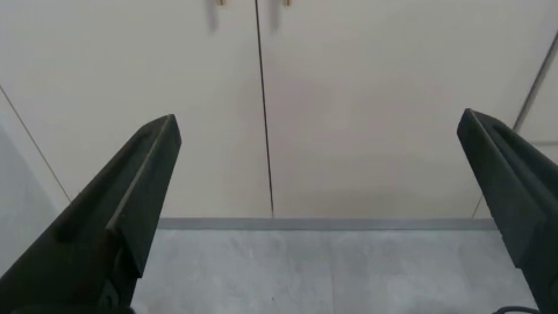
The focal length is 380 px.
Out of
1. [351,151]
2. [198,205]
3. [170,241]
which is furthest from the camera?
[170,241]

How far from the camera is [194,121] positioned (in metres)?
0.573

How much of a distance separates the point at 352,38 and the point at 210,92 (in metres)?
0.207

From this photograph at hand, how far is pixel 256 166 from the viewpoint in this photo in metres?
0.636

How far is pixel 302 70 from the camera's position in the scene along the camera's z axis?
501 mm

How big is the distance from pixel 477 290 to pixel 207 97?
64.2 centimetres

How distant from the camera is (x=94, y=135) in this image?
1.978 feet

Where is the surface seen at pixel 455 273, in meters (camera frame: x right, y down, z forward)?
(0.362, 0.240, 0.773)

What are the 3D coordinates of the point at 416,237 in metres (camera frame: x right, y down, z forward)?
(0.304, 0.177, 0.832)

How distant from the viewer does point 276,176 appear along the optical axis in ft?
2.138

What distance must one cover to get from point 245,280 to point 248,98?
0.415 m

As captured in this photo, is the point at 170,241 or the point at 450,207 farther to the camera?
the point at 170,241

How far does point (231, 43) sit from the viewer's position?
477mm

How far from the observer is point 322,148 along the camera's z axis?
602mm

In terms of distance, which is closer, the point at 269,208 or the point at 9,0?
the point at 9,0

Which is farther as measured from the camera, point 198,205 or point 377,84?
point 198,205

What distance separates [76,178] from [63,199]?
8.4 cm

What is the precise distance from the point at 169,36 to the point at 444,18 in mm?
338

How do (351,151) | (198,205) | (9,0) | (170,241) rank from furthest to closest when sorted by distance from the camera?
1. (170,241)
2. (198,205)
3. (351,151)
4. (9,0)

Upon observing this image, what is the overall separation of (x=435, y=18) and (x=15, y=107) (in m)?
0.601

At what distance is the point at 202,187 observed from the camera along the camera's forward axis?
0.681 meters

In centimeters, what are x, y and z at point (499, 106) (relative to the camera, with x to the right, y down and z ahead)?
(31.7, -7.3, 52.9)

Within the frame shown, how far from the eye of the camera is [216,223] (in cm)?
83.0
